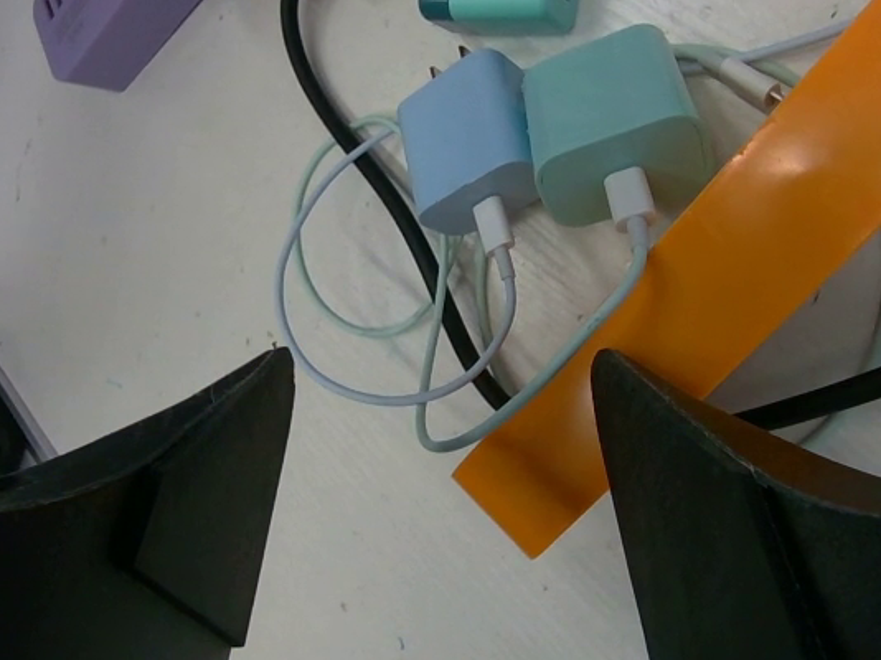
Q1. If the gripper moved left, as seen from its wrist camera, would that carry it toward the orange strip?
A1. no

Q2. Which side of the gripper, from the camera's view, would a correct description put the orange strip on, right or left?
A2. right

